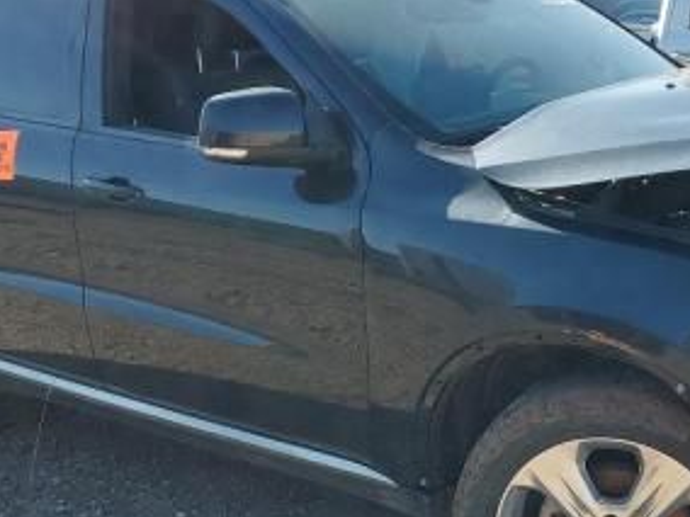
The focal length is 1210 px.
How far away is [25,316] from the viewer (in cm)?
402

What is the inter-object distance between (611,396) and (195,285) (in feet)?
4.31

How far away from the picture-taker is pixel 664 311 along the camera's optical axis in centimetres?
252

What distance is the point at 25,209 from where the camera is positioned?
152 inches

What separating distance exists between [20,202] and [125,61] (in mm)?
565

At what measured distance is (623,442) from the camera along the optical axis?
2.62 metres

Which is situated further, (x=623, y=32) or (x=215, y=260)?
(x=623, y=32)

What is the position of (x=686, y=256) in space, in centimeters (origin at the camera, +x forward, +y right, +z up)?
(254, 73, 1)

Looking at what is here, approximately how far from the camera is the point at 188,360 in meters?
3.54

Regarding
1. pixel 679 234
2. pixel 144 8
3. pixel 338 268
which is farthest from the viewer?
pixel 144 8

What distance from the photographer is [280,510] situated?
3927 mm

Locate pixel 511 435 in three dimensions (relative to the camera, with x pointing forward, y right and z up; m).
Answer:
(2.77, 0.39, -0.41)

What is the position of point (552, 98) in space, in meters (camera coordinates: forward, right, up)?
(3.50, 0.60, 0.46)

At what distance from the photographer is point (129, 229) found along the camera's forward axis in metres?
3.57

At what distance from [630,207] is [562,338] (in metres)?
0.33

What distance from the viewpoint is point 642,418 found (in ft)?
8.47

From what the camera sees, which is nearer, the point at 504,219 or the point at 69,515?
the point at 504,219

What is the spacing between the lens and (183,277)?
3471mm

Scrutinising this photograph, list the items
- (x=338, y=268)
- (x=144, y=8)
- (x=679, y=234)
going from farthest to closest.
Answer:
1. (x=144, y=8)
2. (x=338, y=268)
3. (x=679, y=234)

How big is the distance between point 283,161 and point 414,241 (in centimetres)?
43

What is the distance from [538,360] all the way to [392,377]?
0.38 meters

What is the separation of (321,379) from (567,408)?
30.0 inches

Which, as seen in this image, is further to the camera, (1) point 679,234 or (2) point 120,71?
(2) point 120,71
